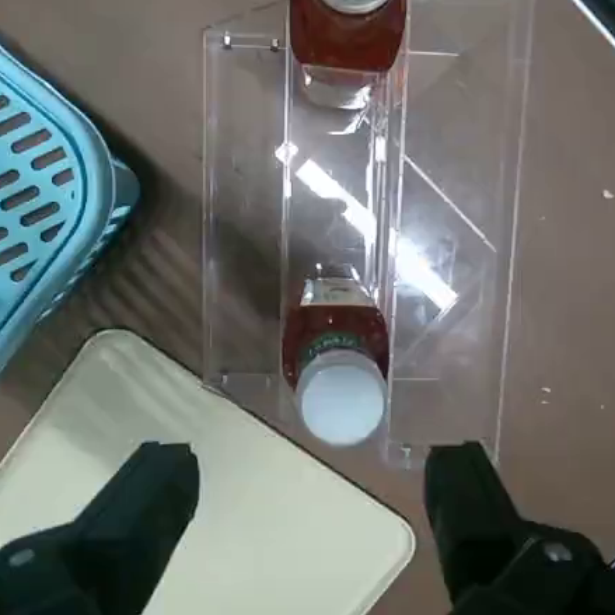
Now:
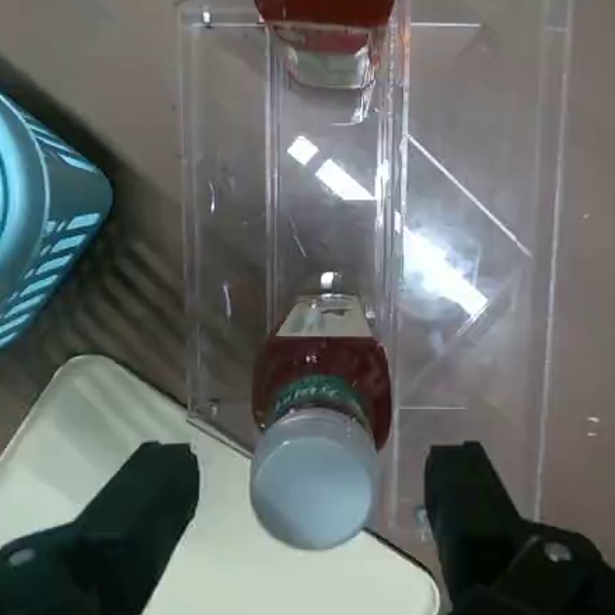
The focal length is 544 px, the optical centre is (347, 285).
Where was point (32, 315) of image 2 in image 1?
[66, 294]
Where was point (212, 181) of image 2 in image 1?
[226, 180]
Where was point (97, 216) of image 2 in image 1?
[127, 208]
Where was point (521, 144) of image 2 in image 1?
[491, 156]
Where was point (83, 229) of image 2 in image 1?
[115, 219]
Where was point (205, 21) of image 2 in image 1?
[225, 43]
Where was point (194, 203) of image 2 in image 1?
[210, 199]
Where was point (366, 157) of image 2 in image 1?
[363, 165]
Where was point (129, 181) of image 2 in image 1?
[154, 178]
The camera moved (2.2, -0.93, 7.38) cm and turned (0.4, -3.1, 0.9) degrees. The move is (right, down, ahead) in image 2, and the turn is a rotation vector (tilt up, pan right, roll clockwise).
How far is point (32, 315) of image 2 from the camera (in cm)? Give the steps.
In image 1: (66, 294)
Lens distortion: small
With the camera's turn undone = (66, 294) rotated by (-0.4, 3.1, -0.9) degrees = (102, 302)
Disparity in x = 102 - 32 = 70 px
Pixels from centre = 102 - 347 = -245 px
Depth = (focal length * move right - pixels from centre * move ahead) / disparity = (544 * 2.2 - (-245) * 7.38) / 70 = (1196.8 - (-1808.1)) / 70 = 3004.9 / 70 = 42.9 cm
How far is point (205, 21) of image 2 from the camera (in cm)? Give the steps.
In image 1: (225, 43)
Lens distortion: small
With the camera's turn undone = (225, 43) rotated by (-0.4, 3.1, -0.9) degrees = (252, 52)
Disparity in x = 252 - 205 = 47 px
Pixels from centre = 252 - 347 = -95 px
Depth = (focal length * move right - pixels from centre * move ahead) / disparity = (544 * 2.2 - (-95) * 7.38) / 47 = (1196.8 - (-701.1)) / 47 = 1897.9 / 47 = 40.4 cm
